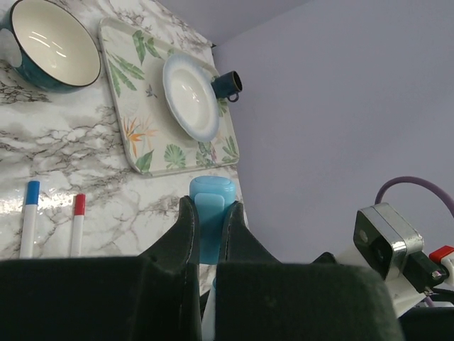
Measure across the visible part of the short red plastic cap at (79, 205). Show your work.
Real size ~ 2.9 cm
Edges: (79, 215), (80, 194)
Size in the image = sqrt((80 - 79)**2 + (215 - 194)**2) = 21 px
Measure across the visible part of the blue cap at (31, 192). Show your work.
Real size ~ 2.9 cm
Edges: (31, 204), (33, 180)
Size in the image = sqrt((33 - 31)**2 + (204 - 180)**2) = 24 px
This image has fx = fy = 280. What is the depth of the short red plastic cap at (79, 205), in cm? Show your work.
Depth = focal length * real size / size in the image = 280 * 2.9 / 21 = 38.7 cm
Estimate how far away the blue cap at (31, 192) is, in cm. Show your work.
Depth = focal length * real size / size in the image = 280 * 2.9 / 24 = 33.8 cm
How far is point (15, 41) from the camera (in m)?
0.31
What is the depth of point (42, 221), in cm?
34.7
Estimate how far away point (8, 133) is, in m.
0.34
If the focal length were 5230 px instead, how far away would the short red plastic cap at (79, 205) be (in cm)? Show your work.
Depth = focal length * real size / size in the image = 5230 * 2.9 / 21 = 722.2 cm
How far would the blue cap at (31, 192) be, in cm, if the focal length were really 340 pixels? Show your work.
Depth = focal length * real size / size in the image = 340 * 2.9 / 24 = 41.1 cm
